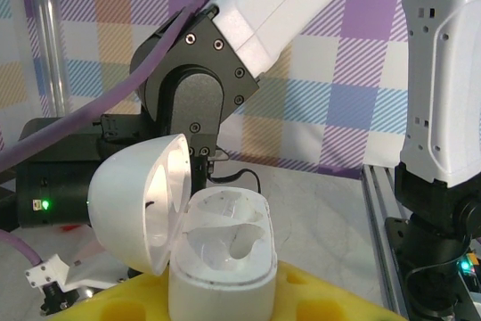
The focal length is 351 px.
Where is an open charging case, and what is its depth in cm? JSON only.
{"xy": [223, 287], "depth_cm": 5.6}
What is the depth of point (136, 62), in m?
0.222
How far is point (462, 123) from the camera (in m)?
0.331
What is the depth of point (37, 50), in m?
0.808
